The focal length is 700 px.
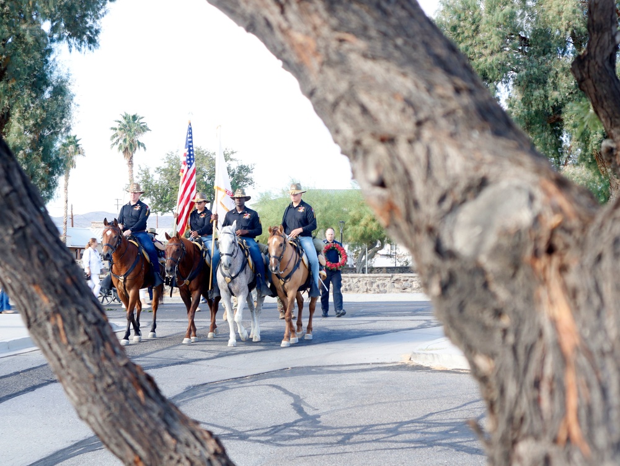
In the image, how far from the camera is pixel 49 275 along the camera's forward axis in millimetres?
2021

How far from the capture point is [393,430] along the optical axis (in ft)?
22.0

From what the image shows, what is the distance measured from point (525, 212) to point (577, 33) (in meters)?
24.9

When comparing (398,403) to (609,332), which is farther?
(398,403)

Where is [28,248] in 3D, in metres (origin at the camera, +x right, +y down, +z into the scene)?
(-0.80, 0.04, 2.00)

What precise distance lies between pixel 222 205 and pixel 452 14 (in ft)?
42.7

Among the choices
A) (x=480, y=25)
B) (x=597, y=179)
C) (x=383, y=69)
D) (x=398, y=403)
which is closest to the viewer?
(x=383, y=69)

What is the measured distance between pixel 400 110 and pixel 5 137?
2471 centimetres

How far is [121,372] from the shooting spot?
6.71 feet

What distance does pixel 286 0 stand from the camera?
179 centimetres

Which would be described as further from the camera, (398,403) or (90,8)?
(90,8)

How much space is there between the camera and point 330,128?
175 centimetres

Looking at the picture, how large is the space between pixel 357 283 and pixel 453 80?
3369 cm

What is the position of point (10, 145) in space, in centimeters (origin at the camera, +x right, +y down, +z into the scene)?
(-951, -278, 2241)

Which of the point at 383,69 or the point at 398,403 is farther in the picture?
the point at 398,403

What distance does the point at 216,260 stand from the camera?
1467 cm

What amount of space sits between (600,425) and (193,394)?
790cm

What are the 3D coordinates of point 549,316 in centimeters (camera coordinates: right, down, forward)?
(49, 17, 144)

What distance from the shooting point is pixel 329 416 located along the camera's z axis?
7.41 metres

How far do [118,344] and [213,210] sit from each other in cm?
1516

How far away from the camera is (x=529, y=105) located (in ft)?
79.8

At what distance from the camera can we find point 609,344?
1.38 metres

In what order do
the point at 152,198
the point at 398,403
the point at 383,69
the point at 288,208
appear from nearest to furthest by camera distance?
the point at 383,69, the point at 398,403, the point at 288,208, the point at 152,198
